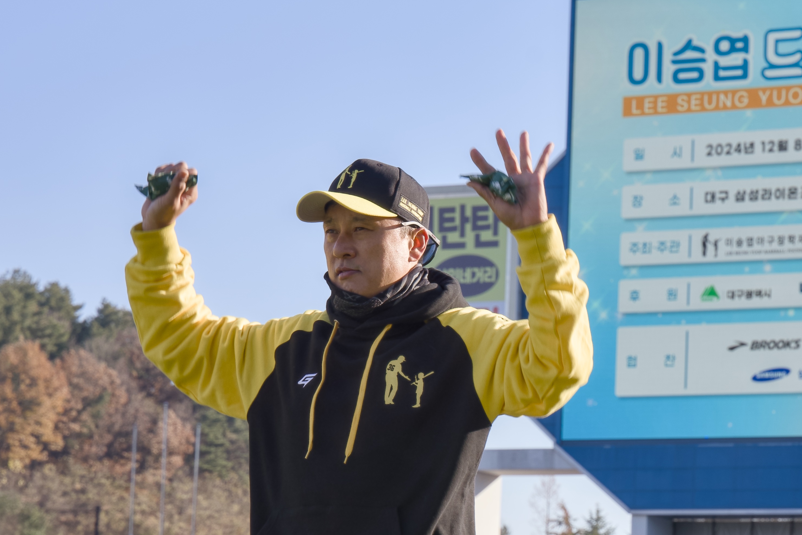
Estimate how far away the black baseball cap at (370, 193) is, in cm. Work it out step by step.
Edges: (298, 201), (429, 207)
Real size ≈ 23.7 cm
Size in pixels = √((429 - 298)² + (207 - 201)²) = 131 px
Focal length ≈ 2850 px
Distance = focal length · real size / size in pixels = 2850 · 23.7 / 131 = 515.6 cm
